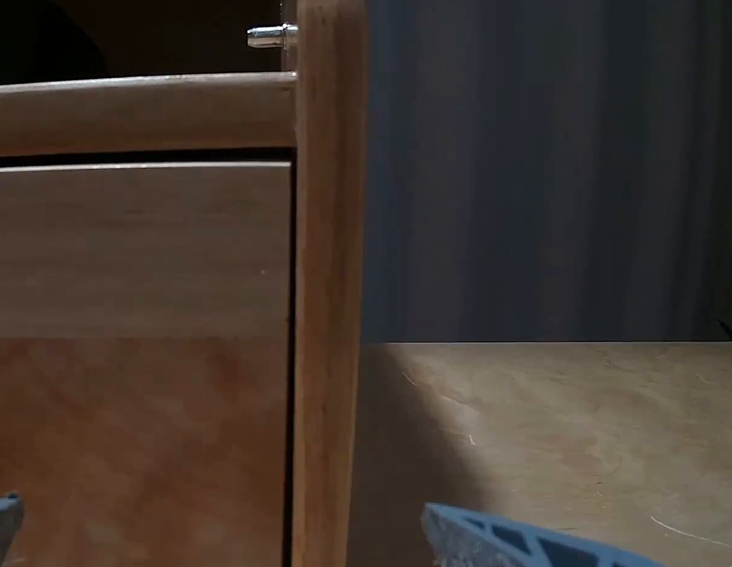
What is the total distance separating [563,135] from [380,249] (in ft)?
1.142

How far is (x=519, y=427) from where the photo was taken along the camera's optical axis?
0.369m

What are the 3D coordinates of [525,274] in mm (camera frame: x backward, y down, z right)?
(-1066, -16, 272)

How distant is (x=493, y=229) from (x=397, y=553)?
0.849 m

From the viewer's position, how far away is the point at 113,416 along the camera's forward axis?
0.125m

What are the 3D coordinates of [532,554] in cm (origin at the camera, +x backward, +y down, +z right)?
(-8.5, 3.8, 2.5)

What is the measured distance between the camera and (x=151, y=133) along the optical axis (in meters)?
0.113

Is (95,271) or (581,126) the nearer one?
(95,271)

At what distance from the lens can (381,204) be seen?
39.24 inches

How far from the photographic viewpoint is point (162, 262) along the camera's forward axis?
0.118m

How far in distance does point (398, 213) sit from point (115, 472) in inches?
35.36

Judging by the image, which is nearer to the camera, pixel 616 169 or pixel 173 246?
pixel 173 246

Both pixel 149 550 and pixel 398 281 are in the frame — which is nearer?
pixel 149 550

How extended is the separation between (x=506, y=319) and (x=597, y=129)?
0.344 metres

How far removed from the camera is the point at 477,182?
1019 millimetres

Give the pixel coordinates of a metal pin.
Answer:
(270, 36)

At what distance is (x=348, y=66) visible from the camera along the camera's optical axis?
11.8 cm

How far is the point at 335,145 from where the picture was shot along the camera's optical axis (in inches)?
4.69
